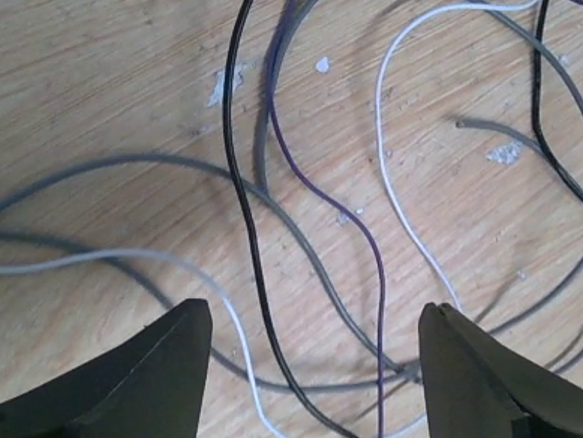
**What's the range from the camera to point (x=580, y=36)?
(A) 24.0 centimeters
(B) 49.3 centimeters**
(A)

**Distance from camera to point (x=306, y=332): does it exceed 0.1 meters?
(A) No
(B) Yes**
(B)

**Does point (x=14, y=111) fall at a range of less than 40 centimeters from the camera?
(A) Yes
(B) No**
(A)

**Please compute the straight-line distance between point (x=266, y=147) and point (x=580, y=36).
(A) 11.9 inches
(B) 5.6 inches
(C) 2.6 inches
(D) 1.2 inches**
(B)

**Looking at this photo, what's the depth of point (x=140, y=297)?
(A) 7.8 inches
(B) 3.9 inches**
(A)

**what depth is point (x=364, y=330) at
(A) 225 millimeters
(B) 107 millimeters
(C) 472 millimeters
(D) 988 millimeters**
(A)

